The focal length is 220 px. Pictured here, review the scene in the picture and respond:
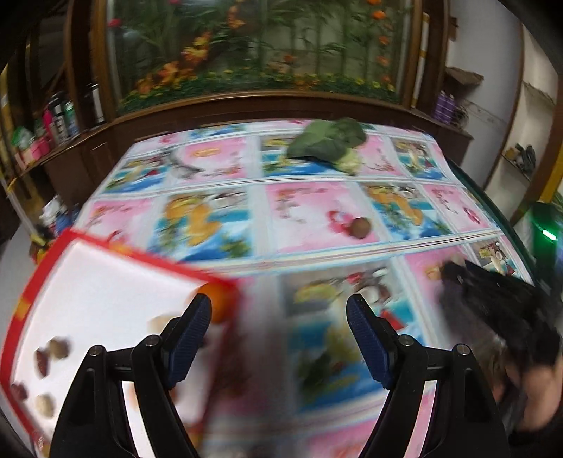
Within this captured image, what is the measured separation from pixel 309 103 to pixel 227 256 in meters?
1.037

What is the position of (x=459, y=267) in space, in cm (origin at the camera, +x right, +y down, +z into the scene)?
(22.4, 3.6, 19.9)

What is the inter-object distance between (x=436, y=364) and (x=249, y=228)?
209 millimetres

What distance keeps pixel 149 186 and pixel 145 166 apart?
7.7cm

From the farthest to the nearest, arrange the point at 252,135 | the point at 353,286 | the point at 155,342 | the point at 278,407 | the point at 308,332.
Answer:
1. the point at 252,135
2. the point at 353,286
3. the point at 308,332
4. the point at 278,407
5. the point at 155,342

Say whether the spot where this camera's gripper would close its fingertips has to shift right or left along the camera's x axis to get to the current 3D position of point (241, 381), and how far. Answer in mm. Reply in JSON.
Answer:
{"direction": "left", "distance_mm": 27}

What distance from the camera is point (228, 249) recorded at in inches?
8.44

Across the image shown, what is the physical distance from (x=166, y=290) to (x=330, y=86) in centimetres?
119.7

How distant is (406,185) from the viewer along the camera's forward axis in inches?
12.29

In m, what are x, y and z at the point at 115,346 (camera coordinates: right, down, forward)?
(-0.138, 0.090, 0.127)

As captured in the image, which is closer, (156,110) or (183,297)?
(183,297)

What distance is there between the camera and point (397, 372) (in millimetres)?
58

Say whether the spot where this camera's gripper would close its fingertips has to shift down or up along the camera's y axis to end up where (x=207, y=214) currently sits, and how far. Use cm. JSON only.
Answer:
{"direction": "up", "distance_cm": 6.4}

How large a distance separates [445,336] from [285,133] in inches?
15.78

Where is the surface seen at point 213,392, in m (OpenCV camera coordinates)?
(-0.047, 0.112, 0.123)

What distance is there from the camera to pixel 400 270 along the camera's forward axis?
0.652ft

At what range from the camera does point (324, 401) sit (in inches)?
4.76

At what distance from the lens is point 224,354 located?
14.4 cm

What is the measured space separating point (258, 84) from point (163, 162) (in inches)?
33.79

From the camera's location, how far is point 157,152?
357 millimetres

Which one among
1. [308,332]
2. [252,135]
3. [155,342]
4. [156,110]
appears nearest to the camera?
[155,342]

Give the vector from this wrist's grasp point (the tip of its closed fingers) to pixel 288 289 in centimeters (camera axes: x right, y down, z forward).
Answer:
(0.8, 1.0, 5.5)

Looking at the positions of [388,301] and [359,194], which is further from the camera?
[359,194]

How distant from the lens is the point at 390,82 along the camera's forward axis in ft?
2.939

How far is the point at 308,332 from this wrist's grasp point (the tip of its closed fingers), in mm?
54

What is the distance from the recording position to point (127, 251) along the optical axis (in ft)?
0.562

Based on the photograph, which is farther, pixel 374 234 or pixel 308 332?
pixel 374 234
